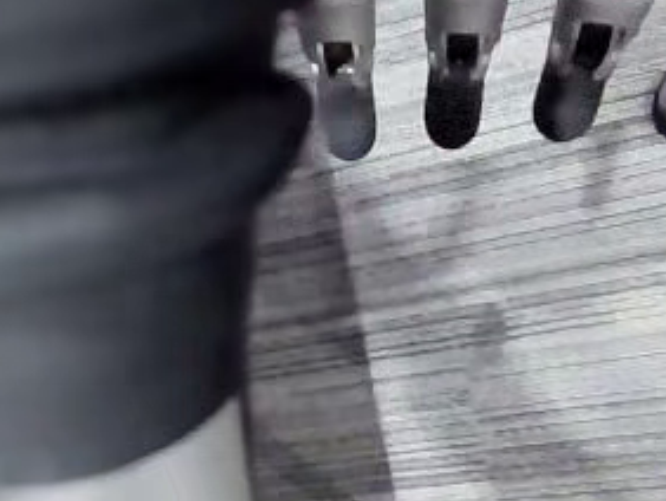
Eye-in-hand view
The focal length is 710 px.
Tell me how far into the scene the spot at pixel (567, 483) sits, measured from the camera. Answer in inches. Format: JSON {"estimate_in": 22.3}
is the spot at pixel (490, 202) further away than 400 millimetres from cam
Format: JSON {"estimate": true}
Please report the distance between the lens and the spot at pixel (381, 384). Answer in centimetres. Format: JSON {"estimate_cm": 61.4}
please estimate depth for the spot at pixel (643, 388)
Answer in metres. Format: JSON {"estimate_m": 0.534}
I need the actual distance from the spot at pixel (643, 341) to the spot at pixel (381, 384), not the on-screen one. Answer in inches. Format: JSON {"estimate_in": 8.6}
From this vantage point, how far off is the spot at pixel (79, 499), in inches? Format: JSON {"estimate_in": 2.7}
